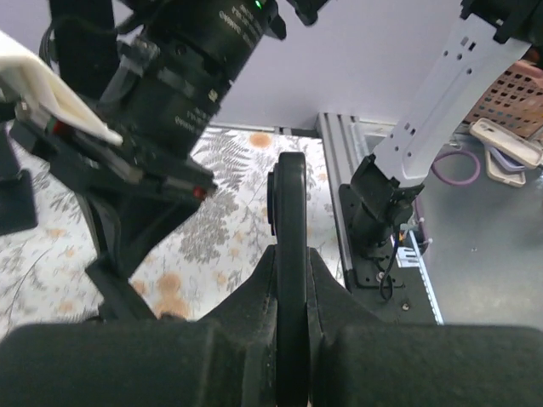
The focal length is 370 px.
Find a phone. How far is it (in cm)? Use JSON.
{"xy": [512, 179], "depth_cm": 74.9}
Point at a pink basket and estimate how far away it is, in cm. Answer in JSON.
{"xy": [530, 92], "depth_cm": 77.4}
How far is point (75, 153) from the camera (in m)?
0.166
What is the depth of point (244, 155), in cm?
66.5
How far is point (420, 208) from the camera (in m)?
0.651
